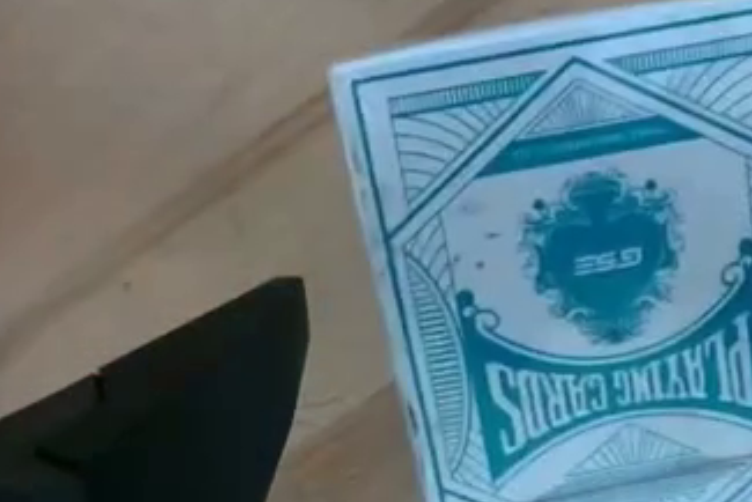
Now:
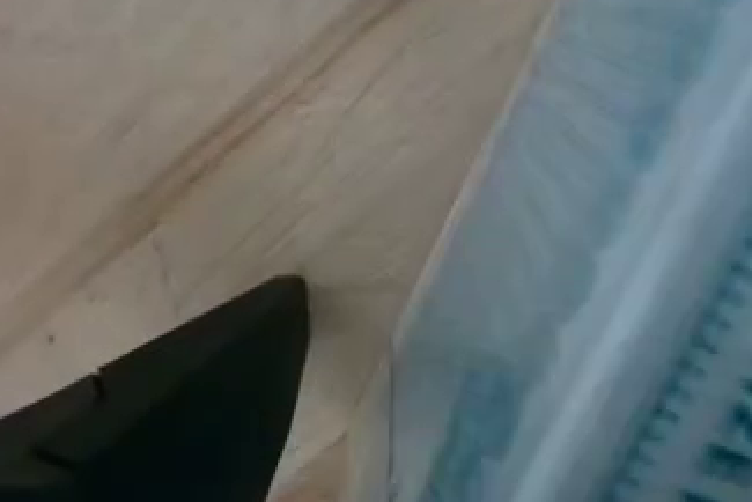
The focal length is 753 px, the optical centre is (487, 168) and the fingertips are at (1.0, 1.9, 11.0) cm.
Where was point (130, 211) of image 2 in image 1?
[211, 178]
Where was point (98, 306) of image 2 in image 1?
[173, 260]
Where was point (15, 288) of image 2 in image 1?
[99, 238]
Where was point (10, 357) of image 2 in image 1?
[88, 300]
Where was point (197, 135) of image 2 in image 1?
[280, 115]
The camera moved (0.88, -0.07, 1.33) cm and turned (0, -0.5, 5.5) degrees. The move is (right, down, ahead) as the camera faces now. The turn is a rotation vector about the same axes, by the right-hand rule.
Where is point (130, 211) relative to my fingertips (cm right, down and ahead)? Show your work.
In image 1: (211, 178)
Lens distortion: small
Corrected for the turn = (211, 178) rotated by (0, 0.5, -5.5) degrees = (221, 204)
Disparity in x = 221 - 130 = 91 px
Pixels from centre = 221 - 487 = -266 px
Depth = (focal length * move right - pixels from centre * move ahead) / disparity = (753 * 0.88 - (-266) * 1.33) / 91 = (662.64 - (-353.78)) / 91 = 1016.42 / 91 = 11.2 cm
Right of the camera = (x - centre x) * depth / focal length = (130 - 487) * 11.2 / 753 = -5.3 cm
Down from the camera = (y - centre y) * depth / focal length = (211 - 168) * 11.2 / 753 = 0.6 cm
Offset = (right, down, depth) - fingertips = (-5.3, 0.6, 11.2) - (1.0, 1.9, 11.0) = (-6.3, -1.3, 0.2) cm
Would closing now pinch that exact spot? no
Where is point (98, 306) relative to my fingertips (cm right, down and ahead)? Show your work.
In image 1: (173, 260)
Lens distortion: small
Corrected for the turn = (173, 260) rotated by (0, 0.5, -5.5) degrees = (191, 289)
Disparity in x = 191 - 98 = 93 px
Pixels from centre = 191 - 487 = -296 px
Depth = (focal length * move right - pixels from centre * move ahead) / disparity = (753 * 0.88 - (-296) * 1.33) / 93 = (662.64 - (-393.68)) / 93 = 1056.32 / 93 = 11.4 cm
Right of the camera = (x - centre x) * depth / focal length = (98 - 487) * 11.4 / 753 = -5.9 cm
Down from the camera = (y - centre y) * depth / focal length = (306 - 168) * 11.4 / 753 = 2.1 cm
Offset = (right, down, depth) - fingertips = (-5.9, 2.1, 11.4) - (1.0, 1.9, 11.0) = (-6.9, 0.2, 0.4) cm
Would closing now pinch that exact spot? no
